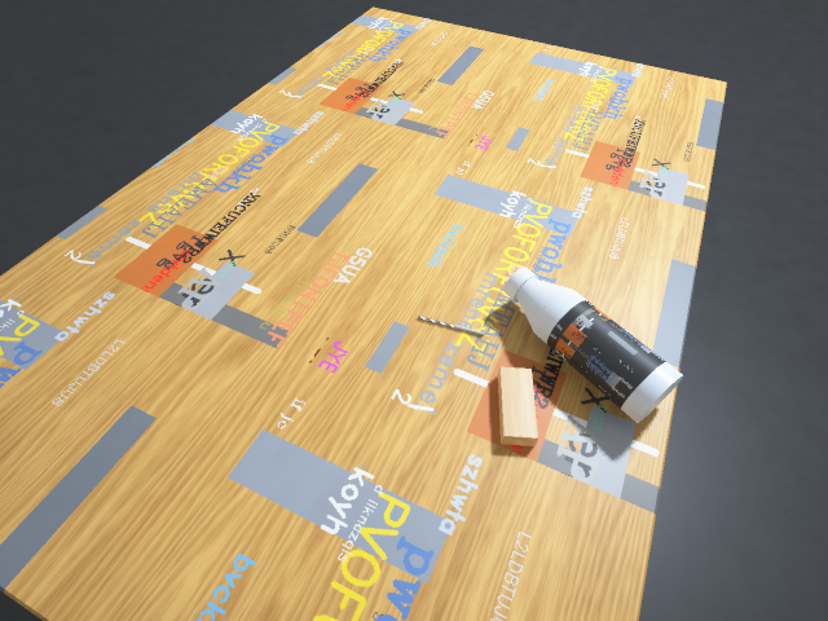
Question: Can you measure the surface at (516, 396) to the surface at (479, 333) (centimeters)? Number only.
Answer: 7.5

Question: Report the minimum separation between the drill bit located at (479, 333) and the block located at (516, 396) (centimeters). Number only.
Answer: 4.1

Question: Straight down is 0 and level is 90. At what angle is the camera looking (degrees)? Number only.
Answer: 39

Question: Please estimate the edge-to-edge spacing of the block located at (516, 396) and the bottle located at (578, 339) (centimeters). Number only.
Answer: 2.7

